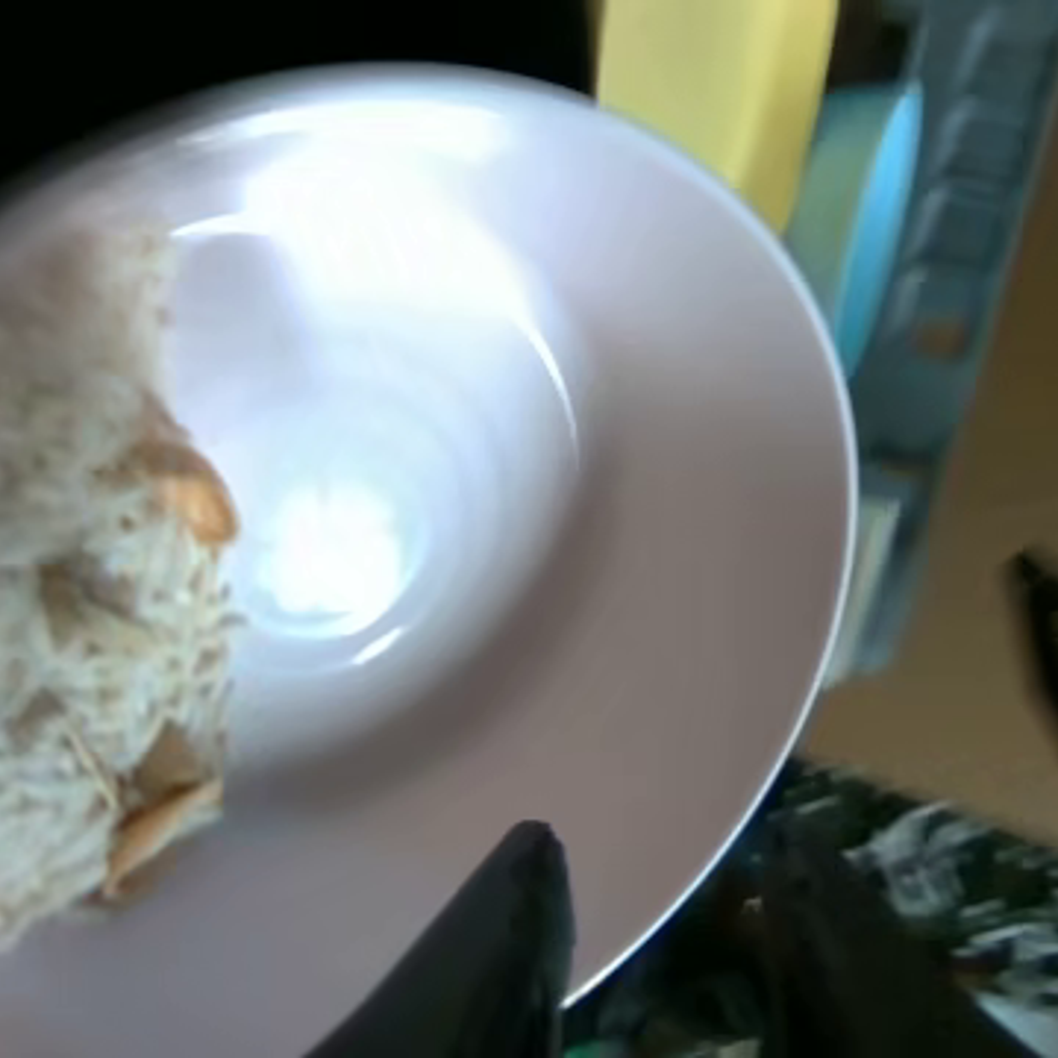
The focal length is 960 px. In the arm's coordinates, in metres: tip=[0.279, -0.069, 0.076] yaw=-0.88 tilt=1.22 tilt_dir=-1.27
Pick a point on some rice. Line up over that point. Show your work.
Rice: at (42, 571)
Where the gripper would land: (135, 663)
Error right in the picture ≈ -0.002 m
Error up in the picture ≈ 0.018 m
Picture right, in the arm's axes = (cos(yaw), sin(yaw)) = (cos(-0.88), sin(-0.88)) = (0.637, -0.771)
Picture up, in the arm's axes = (-sin(yaw), cos(yaw)) = (0.771, 0.637)
Move = error right × picture right + error up × picture up = -0.002 × (0.637, -0.771) + 0.018 × (0.771, 0.637) = (0.013, 0.013) m
Goal = tip + move = (0.279, -0.069) + (0.013, 0.013) = (0.292, -0.056) m
Length of the move = √(0.013² + 0.013²) = 0.018 m
Lined up to begin with (within 0.02 m)? 0.018 < 0.02, so yes
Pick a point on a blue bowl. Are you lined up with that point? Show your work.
Blue bowl: at (859, 171)
Where the gripper would land: (135, 663)
Error right in the picture ≈ 0.284 m
Error up in the picture ≈ -0.063 m (measured in the arm's xy plane; from this camera angle, the point appears above the landing spot)
Picture right, in the arm's axes = (cos(yaw), sin(yaw)) = (cos(-0.88), sin(-0.88)) = (0.637, -0.771)
Picture up, in the arm's axes = (-sin(yaw), cos(yaw)) = (0.771, 0.637)
Move = error right × picture right + error up × picture up = 0.284 × (0.637, -0.771) + (-0.063) × (0.771, 0.637) = (0.132, -0.259) m
Goal = tip + move = (0.279, -0.069) + (0.132, -0.259) = (0.411, -0.328) m
Length of the move = √(0.132² + (-0.259)²) = 0.291 m
Lined up (within 0.02 m)? 0.291 ≥ 0.02, so no
